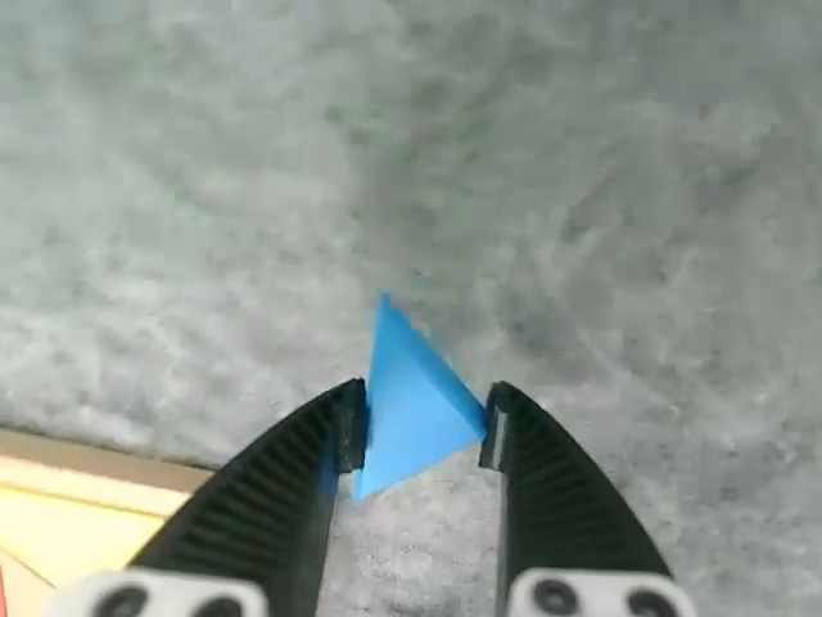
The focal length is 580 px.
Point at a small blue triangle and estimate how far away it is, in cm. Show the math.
Location: (409, 379)
Endpoints: (367, 397), (484, 414)
Span in the image = √((484 − 367)² + (414 − 397)²) = 118 px
True span ≈ 2.4 cm
Distance from the camera = focal length × true span / span in the image = 580 × 2.4 / 118 = 11.8 cm
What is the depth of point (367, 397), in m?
0.119
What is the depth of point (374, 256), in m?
0.123
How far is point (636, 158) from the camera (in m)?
0.111
